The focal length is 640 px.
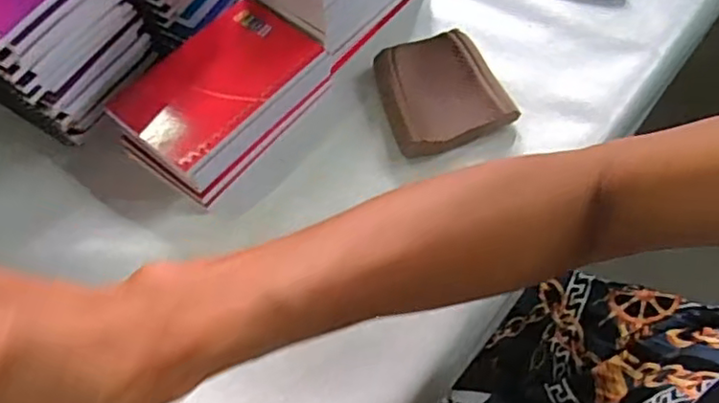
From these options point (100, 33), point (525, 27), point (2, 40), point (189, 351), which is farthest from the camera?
point (525, 27)

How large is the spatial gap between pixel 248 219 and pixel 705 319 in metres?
0.365

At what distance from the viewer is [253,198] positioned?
0.443m

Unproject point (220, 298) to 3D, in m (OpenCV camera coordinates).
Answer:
(-0.048, 0.034, 0.227)

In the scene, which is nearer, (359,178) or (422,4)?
(359,178)

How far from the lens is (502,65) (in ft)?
1.615

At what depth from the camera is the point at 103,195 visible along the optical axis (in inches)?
17.78

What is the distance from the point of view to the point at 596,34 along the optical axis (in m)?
0.505

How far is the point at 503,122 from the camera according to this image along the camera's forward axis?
44.9cm

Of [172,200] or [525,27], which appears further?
[525,27]

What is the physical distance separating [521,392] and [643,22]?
0.336 m

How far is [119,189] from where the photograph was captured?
454 mm

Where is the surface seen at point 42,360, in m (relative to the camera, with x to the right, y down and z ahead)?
(-0.081, 0.041, 0.173)

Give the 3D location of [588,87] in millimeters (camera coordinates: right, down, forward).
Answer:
(174, -87, 475)

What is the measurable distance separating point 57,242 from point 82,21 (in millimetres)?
143

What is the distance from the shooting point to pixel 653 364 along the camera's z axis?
49.1 centimetres

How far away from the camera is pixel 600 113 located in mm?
463

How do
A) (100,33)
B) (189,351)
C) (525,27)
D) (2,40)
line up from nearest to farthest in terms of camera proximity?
(189,351), (2,40), (100,33), (525,27)

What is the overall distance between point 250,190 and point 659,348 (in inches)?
13.31

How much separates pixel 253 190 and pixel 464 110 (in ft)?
0.516

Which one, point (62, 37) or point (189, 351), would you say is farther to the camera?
point (62, 37)

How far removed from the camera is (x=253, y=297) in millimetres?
229

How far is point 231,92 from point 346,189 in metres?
0.101
